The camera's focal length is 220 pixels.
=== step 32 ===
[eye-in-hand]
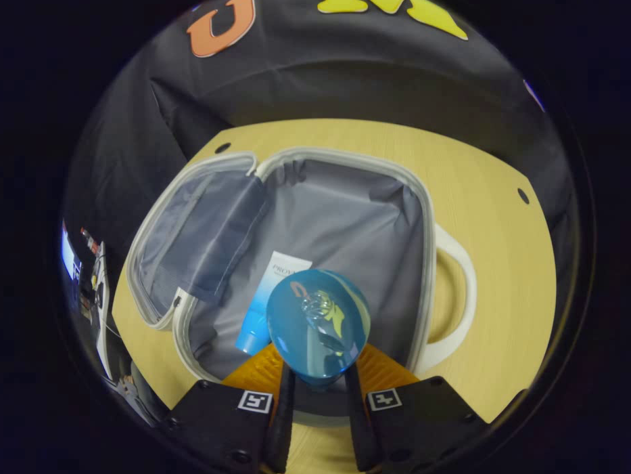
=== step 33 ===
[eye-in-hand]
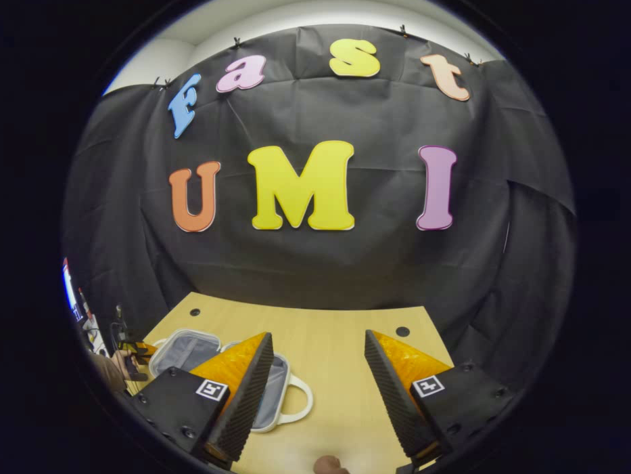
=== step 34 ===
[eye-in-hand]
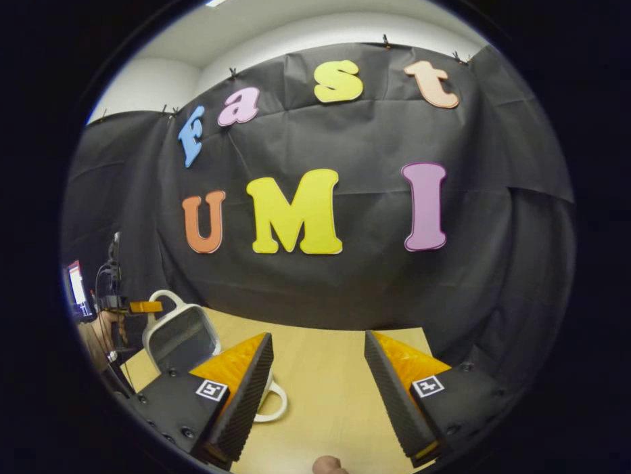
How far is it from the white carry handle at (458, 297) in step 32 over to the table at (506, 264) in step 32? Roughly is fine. 12 cm.
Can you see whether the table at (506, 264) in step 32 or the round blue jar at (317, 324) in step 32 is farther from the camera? The table.
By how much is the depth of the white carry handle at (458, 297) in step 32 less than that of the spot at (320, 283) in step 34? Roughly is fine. 56 cm.
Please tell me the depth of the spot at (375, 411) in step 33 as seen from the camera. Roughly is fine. 37 cm.
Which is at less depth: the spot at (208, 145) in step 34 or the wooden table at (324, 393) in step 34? The wooden table at (324, 393) in step 34.
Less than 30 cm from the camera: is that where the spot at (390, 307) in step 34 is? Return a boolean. False
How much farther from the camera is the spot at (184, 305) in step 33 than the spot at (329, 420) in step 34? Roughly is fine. 47 cm.
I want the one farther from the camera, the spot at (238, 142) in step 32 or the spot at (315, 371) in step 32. The spot at (238, 142) in step 32.
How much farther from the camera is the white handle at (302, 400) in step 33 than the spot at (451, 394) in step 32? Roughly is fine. 37 cm.
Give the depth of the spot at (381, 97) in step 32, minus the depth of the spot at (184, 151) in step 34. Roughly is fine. -49 cm.
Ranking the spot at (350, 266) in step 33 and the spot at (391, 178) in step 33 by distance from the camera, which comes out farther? The spot at (350, 266) in step 33.
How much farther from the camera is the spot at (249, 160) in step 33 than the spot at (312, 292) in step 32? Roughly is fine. 64 cm.
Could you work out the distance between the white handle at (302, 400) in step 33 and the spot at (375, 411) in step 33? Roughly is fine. 20 cm.
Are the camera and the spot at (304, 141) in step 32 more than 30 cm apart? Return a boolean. True
